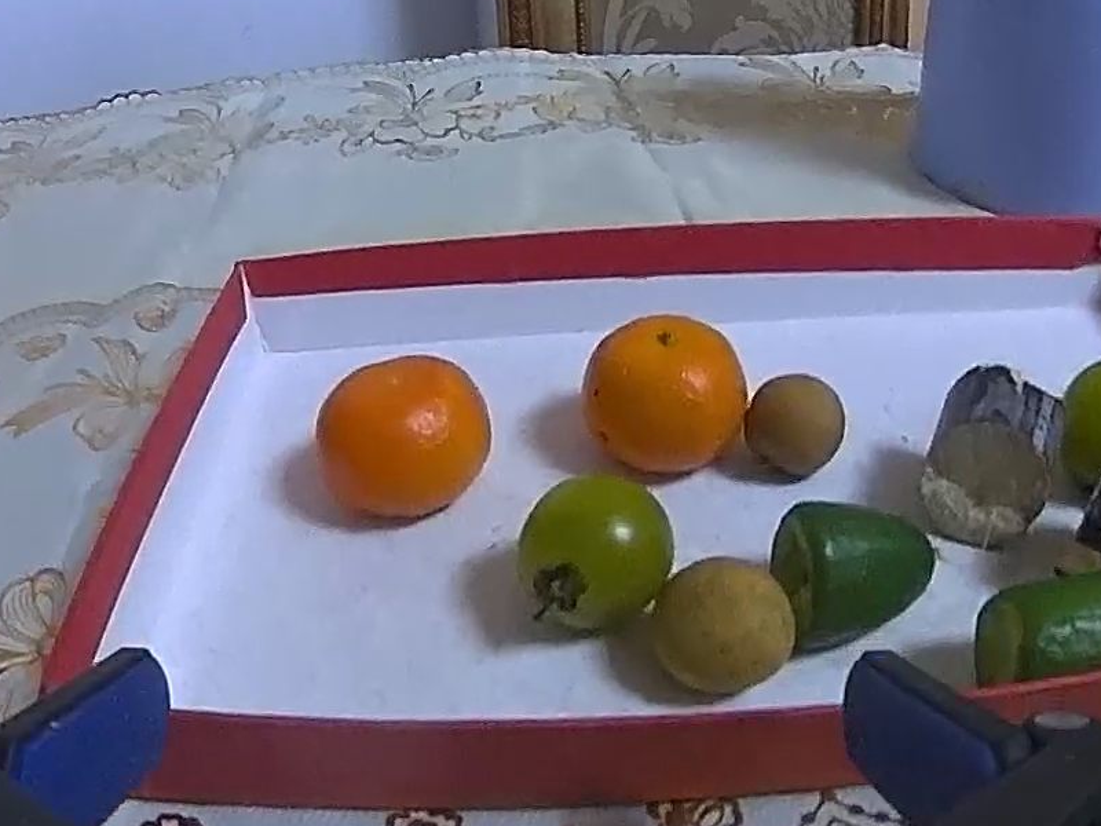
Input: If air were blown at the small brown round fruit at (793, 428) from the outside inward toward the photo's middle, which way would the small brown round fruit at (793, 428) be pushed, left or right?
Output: left
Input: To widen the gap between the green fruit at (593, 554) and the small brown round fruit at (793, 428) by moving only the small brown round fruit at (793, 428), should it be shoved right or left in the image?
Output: right
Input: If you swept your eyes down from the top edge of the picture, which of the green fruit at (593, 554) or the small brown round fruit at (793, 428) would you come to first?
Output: the small brown round fruit
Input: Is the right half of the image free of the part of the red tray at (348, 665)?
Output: yes
